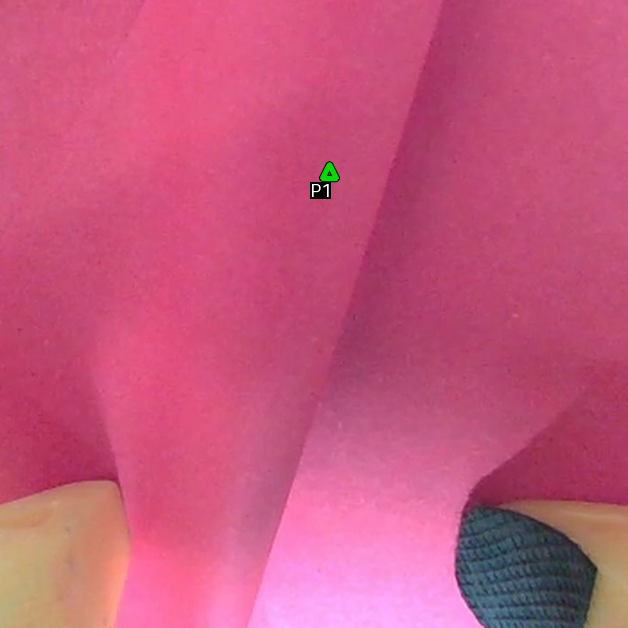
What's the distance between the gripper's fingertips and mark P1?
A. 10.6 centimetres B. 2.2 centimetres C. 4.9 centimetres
C
